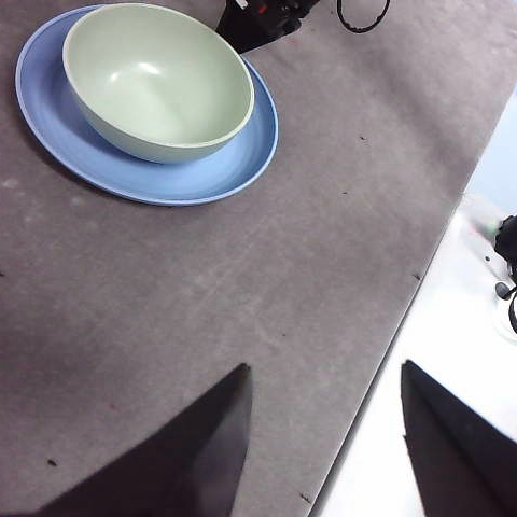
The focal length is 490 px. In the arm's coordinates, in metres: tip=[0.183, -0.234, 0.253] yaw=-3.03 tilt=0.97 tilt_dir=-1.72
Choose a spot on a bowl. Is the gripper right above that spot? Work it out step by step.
Bowl: at (158, 83)
Spot straight below the gripper: (195, 493)
Gap right in the picture ≈ -0.082 m
Gap up in the picture ≈ 0.321 m
Picture right, in the arm's axes = (cos(yaw), sin(yaw)) = (cos(-3.03), sin(-3.03)) = (-0.994, -0.111)
Picture up, in the arm's axes = (-sin(yaw), cos(yaw)) = (0.111, -0.994)
Move = gap right · picture right + gap up · picture up = -0.082 · (-0.994, -0.111) + 0.321 · (0.111, -0.994) = (0.117, -0.310) m
Target = tip + move = (0.183, -0.234) + (0.117, -0.310) = (0.300, -0.544) m
Length of the move = √(0.117² + (-0.310)²) = 0.331 m
Lined up (within 0.02 m)? 0.331 ≥ 0.02, so no
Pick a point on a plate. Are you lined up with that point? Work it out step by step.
Plate: at (206, 180)
Spot straight below the gripper: (195, 493)
Gap right in the picture ≈ -0.028 m, ignoring height (the point only appears right of the landing spot because of the viewpoint)
Gap up in the picture ≈ 0.233 m
Picture right, in the arm's axes = (cos(yaw), sin(yaw)) = (cos(-3.03), sin(-3.03)) = (-0.994, -0.111)
Picture up, in the arm's axes = (-sin(yaw), cos(yaw)) = (0.111, -0.994)
Move = gap right · picture right + gap up · picture up = -0.028 · (-0.994, -0.111) + 0.233 · (0.111, -0.994) = (0.054, -0.228) m
Target = tip + move = (0.183, -0.234) + (0.054, -0.228) = (0.237, -0.462) m
Length of the move = √(0.054² + (-0.228)²) = 0.234 m
Lined up (within 0.02 m)? 0.234 ≥ 0.02, so no
